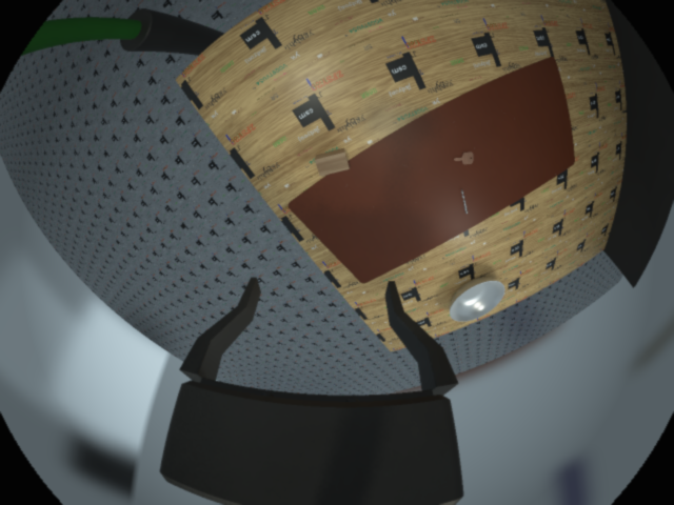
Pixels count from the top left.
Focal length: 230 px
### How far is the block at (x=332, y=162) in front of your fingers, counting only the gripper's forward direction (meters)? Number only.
0.261

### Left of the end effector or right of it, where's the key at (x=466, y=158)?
right

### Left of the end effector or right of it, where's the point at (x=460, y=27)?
right

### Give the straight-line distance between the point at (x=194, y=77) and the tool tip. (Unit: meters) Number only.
0.413

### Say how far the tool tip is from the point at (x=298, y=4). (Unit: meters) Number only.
0.403

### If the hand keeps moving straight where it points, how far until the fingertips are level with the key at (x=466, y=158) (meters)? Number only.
0.294

